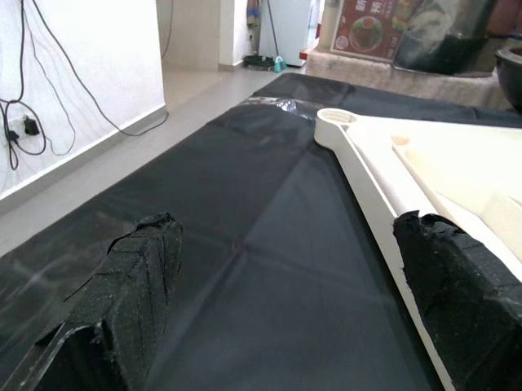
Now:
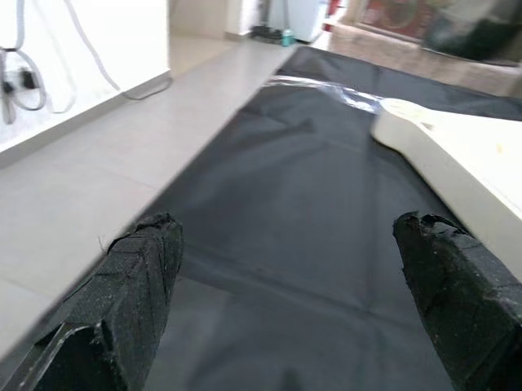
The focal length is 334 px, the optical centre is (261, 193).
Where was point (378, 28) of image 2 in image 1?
[350, 53]
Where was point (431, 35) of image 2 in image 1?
[400, 55]
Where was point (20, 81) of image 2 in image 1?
[23, 129]
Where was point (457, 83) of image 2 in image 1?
[431, 97]
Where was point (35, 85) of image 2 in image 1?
[37, 132]
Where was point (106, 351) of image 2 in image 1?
on the gripper
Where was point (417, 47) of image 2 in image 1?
[388, 67]
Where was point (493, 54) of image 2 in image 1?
[461, 67]
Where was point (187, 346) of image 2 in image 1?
hidden
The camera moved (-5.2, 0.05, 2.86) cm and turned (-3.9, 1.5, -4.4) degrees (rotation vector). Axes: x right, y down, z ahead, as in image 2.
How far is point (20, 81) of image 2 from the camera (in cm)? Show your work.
In image 1: (23, 129)
Lens distortion: small
Without the rotation = (23, 129) rotated by (3.9, -1.5, 4.4) degrees = (12, 84)
Disparity in x = 12 - 20 = -8 px, too small to triangulate
Estimated depth ≈ 120.5 cm
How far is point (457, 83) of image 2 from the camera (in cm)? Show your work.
In image 1: (431, 97)
Lens distortion: small
Without the rotation = (431, 97) rotated by (3.9, -1.5, 4.4) degrees = (431, 87)
Disparity in x = 431 - 457 = -26 px
Pixels from centre = 431 - 261 = 170 px
Depth = (focal length * move right - pixels from centre * move ahead) / disparity = (334 * (-5.2) - 170 * 2.86) / (-26) = (-1736.8 - 486.2) / (-26) = -2223 / (-26) = 85.5 cm
